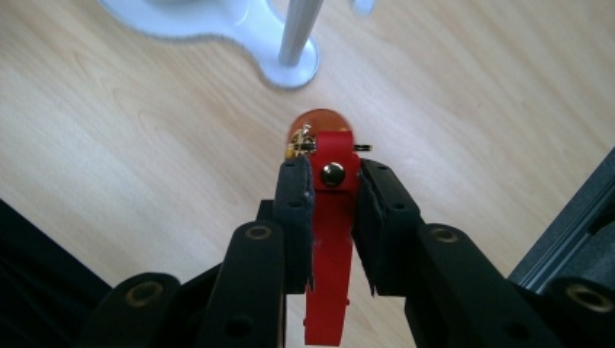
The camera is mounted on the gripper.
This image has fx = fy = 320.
[request] If I'm looking through this camera, how far away is the stand @ (x=290, y=65)? Answer in inches.
[reply] 11.6
[request] Say how much deeper the surface at (x=328, y=81) sits than the red strap @ (x=329, y=239). Answer in inches.
[reply] 8.3
[request] Please identify which of the surface at (x=573, y=50) and the surface at (x=100, y=168) is nearest the camera.
[reply] surface at (x=100, y=168)
[request] Determine the distance from the stand @ (x=290, y=65) to the surface at (x=196, y=251). Answer in inches.
[reply] 7.8
